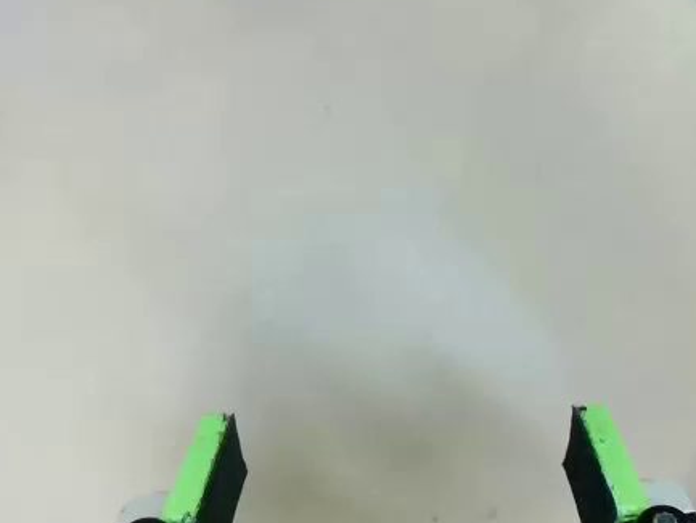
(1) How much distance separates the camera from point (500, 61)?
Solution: About 27.0cm.
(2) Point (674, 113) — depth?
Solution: About 27.6cm.
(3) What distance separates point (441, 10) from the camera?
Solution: About 27.0cm.
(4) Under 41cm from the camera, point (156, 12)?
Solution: Yes.
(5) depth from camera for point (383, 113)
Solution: About 26.2cm.
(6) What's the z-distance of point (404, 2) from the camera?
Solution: About 26.9cm.
